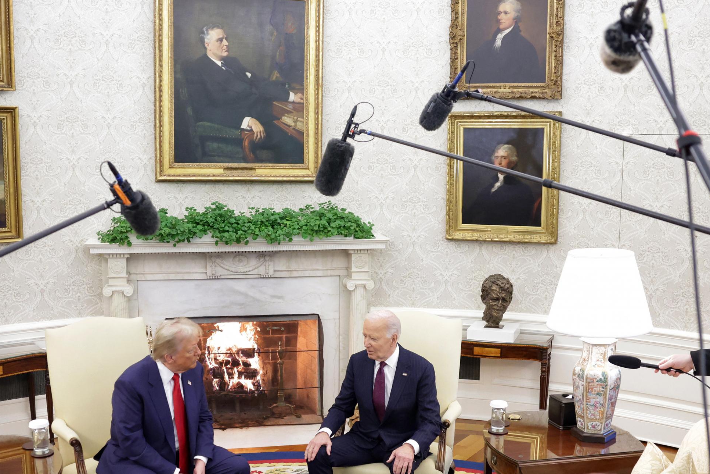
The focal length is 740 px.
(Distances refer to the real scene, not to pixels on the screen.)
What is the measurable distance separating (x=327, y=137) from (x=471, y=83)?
1.33 metres

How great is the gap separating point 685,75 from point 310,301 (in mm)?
3573

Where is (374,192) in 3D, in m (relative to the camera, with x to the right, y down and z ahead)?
(0.18, -0.39, 6.59)

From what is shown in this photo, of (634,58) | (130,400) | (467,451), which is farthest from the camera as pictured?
(467,451)

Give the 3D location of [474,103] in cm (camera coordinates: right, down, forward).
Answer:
(102, -114, 638)

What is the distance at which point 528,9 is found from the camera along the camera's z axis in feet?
20.3

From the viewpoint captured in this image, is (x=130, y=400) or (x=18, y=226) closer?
(x=130, y=400)

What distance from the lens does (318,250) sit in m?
6.36

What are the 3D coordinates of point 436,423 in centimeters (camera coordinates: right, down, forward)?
(48, 110, 430)

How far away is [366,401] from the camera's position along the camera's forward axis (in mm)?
4435

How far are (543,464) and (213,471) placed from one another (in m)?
1.85

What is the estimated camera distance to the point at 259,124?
21.1 ft

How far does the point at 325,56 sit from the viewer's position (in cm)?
651

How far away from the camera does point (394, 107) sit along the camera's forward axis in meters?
6.51

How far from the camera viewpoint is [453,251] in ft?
21.6

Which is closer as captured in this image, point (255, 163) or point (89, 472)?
point (89, 472)

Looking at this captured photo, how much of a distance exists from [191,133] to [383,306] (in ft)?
7.41

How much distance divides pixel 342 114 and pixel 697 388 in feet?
12.1

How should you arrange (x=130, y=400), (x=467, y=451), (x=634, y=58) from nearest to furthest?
(x=634, y=58) → (x=130, y=400) → (x=467, y=451)

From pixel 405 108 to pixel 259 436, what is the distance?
3.08 meters

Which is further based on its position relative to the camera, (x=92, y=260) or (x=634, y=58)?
(x=92, y=260)

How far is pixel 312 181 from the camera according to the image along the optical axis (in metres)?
6.46

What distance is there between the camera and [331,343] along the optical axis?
6.51 meters
